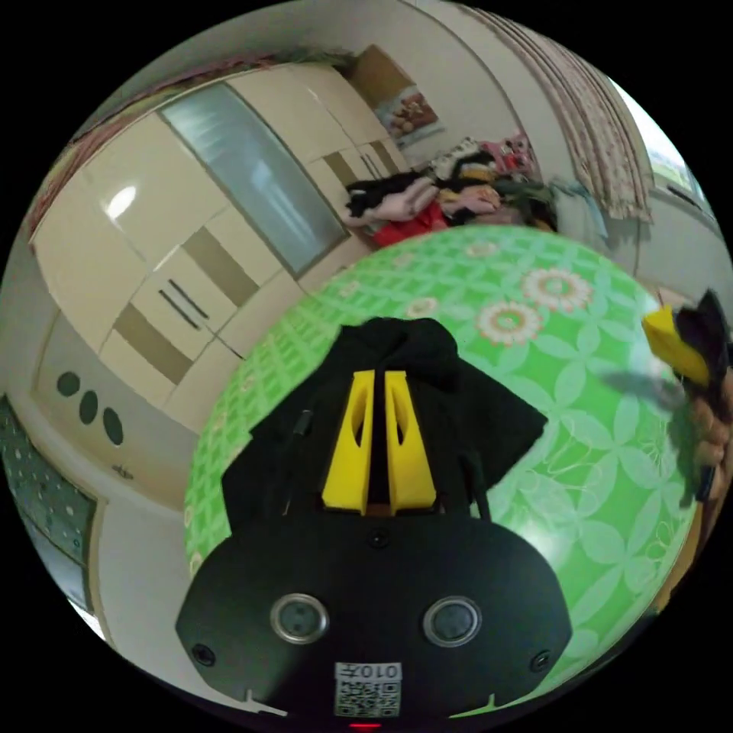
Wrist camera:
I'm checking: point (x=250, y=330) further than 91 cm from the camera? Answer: yes
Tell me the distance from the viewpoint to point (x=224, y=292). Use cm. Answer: 102.6
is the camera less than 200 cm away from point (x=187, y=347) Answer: yes
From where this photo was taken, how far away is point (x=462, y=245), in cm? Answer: 59.0
